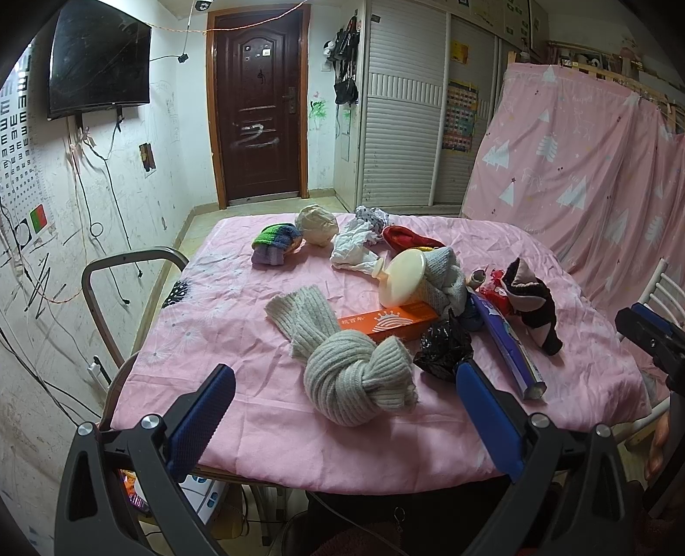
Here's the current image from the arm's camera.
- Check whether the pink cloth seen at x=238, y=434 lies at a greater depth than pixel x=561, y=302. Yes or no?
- No
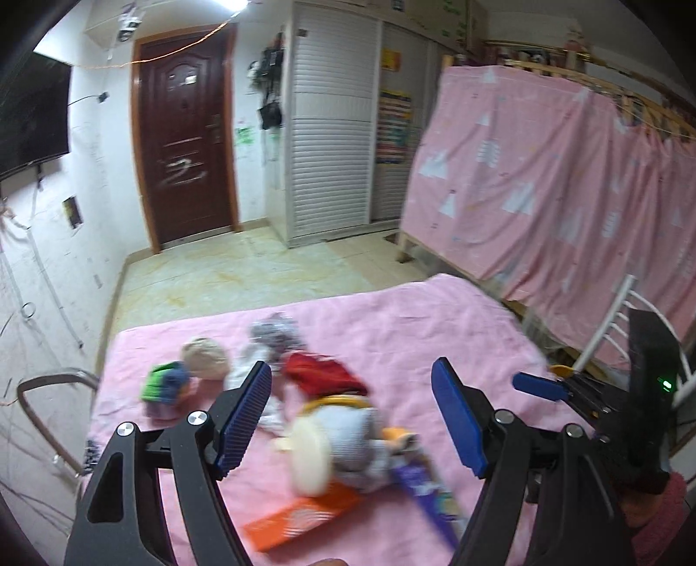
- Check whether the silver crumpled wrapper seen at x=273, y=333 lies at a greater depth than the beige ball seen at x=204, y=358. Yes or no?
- Yes
